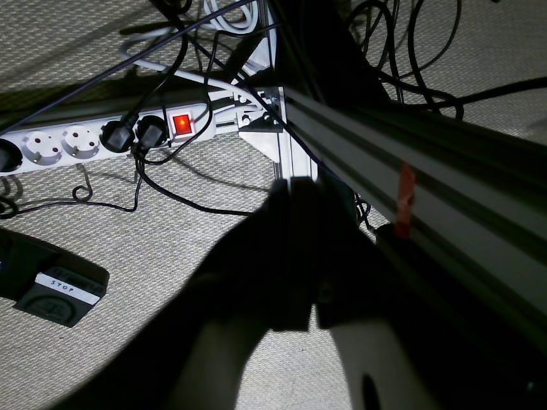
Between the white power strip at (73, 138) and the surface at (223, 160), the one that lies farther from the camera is the surface at (223, 160).
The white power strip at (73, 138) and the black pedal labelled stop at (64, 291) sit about 291 millimetres from each other.
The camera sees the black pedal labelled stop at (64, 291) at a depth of 617 millimetres.
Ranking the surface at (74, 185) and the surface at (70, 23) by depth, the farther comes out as the surface at (74, 185).
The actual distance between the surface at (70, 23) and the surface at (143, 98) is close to 134 millimetres.
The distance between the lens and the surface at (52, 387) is 745 millimetres.
